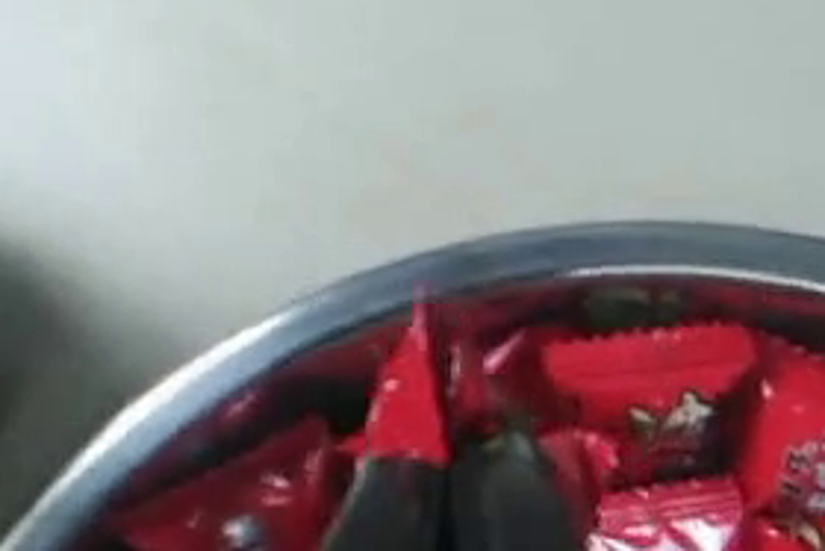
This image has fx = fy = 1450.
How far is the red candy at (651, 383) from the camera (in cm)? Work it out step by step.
Real size ≈ 2.2 cm
Edges: (644, 330), (666, 479)
Size in pixels = √((666 - 644)² + (479 - 330)²) = 151 px
Depth = focal length · real size / size in pixels = 1450 · 2.2 / 151 = 21.1 cm
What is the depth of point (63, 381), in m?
0.239
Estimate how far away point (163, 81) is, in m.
0.252
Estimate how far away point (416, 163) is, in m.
0.245
